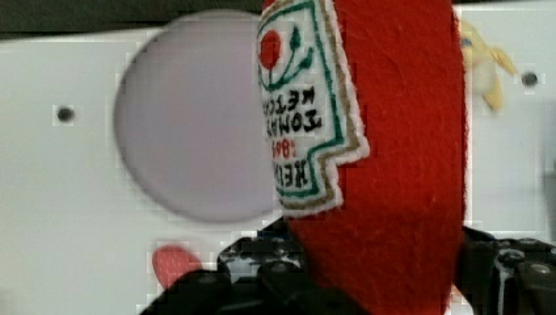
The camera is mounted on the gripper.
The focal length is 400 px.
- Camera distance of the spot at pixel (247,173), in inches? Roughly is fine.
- roughly 19 in
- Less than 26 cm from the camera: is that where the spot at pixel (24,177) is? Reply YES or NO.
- NO
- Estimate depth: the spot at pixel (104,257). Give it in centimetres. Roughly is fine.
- roughly 49 cm
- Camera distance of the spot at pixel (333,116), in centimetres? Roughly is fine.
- roughly 12 cm
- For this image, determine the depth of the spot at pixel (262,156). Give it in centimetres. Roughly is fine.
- roughly 47 cm
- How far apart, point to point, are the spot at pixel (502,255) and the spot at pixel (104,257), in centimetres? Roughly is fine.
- roughly 48 cm
